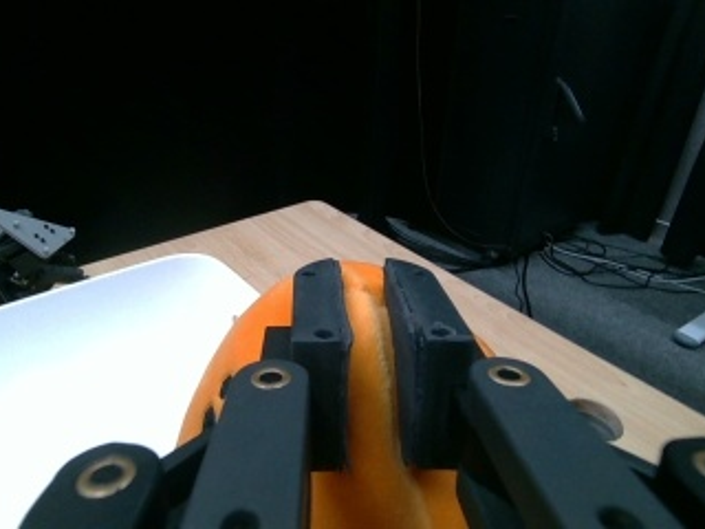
Estimate depth: point x=435, y=373. -> 77 millimeters
Depth of point x=457, y=426 from the viewer? -> 78 millimeters
Tell me how far into the scene point x=591, y=155 sits, measured from the camera. -> 1930 millimeters
